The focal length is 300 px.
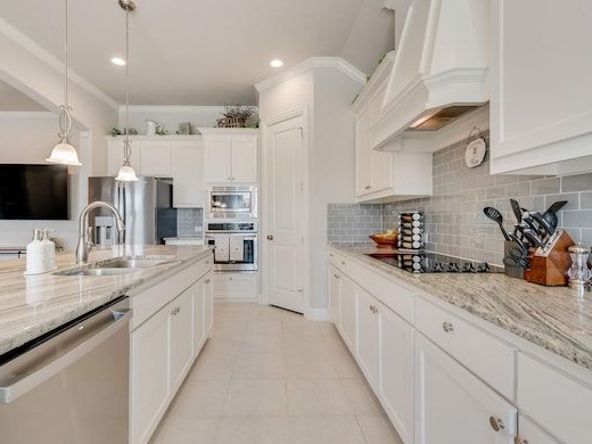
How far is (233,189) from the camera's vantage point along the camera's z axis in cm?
406

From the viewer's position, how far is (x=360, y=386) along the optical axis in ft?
6.75

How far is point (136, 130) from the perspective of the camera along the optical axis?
459 cm

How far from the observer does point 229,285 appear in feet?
13.3

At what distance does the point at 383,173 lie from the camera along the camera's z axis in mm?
2572

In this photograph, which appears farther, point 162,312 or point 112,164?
point 112,164

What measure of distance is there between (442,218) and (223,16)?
249 cm

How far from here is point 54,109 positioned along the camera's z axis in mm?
3312

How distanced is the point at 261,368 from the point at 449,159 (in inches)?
80.0

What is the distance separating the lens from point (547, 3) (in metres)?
0.95

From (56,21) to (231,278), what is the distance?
325 cm

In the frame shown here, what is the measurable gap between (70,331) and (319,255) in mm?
2718

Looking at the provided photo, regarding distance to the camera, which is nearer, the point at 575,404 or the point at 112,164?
the point at 575,404

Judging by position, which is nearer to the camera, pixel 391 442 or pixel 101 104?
pixel 391 442

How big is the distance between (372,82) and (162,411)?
2760mm

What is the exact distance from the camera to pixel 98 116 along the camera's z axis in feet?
13.4

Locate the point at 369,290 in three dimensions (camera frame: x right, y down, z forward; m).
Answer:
(0.45, 0.43, 1.90)

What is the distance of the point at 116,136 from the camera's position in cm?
433

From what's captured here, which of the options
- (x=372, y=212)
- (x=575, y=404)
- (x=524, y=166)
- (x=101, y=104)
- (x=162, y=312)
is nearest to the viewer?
(x=575, y=404)

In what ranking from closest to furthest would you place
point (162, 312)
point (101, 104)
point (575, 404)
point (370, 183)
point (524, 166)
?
point (575, 404), point (524, 166), point (162, 312), point (370, 183), point (101, 104)

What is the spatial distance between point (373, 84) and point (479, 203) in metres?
1.37

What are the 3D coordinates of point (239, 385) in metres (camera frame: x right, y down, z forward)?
(-0.39, 1.10, 2.02)

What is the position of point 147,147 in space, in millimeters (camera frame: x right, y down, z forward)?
(-2247, -1123, 4362)
